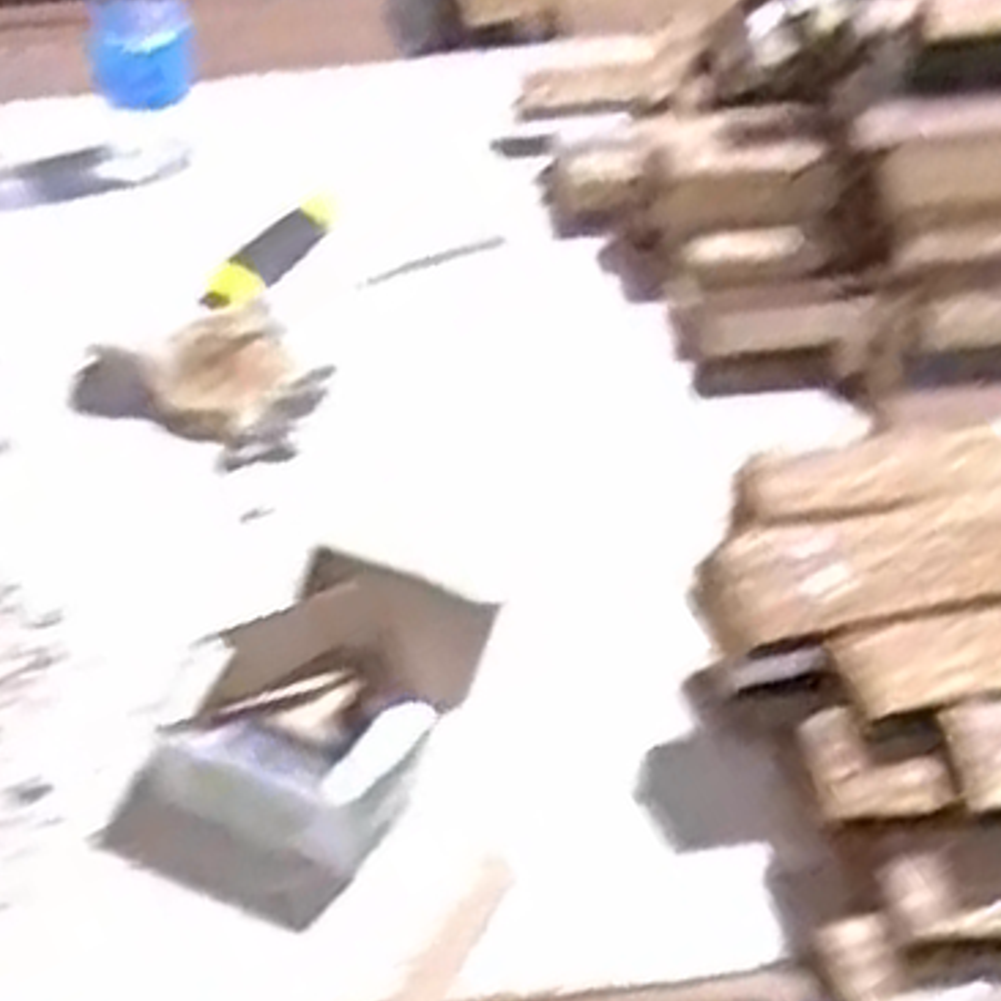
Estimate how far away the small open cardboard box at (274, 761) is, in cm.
87.3
